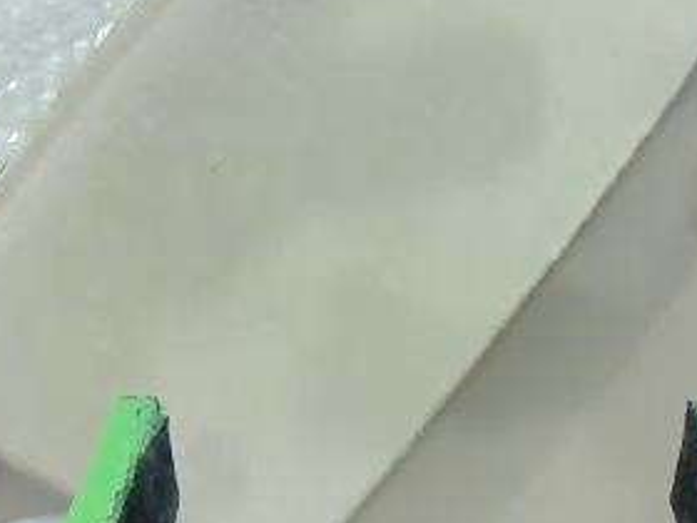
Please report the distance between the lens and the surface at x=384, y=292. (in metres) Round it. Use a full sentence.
The distance between the lens and the surface at x=384, y=292 is 0.23 metres.
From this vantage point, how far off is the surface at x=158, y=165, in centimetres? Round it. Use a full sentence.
The surface at x=158, y=165 is at a depth of 19 centimetres.
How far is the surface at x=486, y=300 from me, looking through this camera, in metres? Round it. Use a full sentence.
Along the camera's viewing axis, the surface at x=486, y=300 is 0.24 metres out.
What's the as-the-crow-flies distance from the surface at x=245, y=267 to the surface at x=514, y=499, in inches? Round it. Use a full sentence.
The distance of the surface at x=245, y=267 from the surface at x=514, y=499 is about 5 inches.
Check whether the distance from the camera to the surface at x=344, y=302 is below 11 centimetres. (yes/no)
no
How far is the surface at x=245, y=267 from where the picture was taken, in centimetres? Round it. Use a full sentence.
From where the picture was taken, the surface at x=245, y=267 is about 21 centimetres away.
